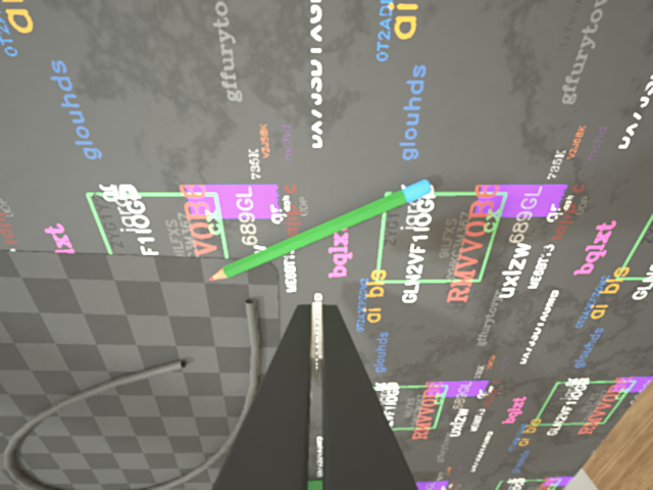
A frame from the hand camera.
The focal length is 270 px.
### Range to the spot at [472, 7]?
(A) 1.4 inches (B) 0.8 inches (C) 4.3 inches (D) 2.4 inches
(C)

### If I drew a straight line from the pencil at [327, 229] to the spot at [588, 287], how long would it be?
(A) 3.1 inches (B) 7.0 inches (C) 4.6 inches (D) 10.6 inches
(B)

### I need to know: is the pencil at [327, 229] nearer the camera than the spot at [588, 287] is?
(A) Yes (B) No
(A)

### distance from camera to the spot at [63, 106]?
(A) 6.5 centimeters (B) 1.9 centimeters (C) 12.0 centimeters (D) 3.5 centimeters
(C)

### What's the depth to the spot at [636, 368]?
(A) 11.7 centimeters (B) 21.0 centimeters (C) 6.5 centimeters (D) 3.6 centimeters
(B)

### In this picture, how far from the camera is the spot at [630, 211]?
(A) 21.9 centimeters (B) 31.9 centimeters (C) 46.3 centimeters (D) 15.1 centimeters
(D)

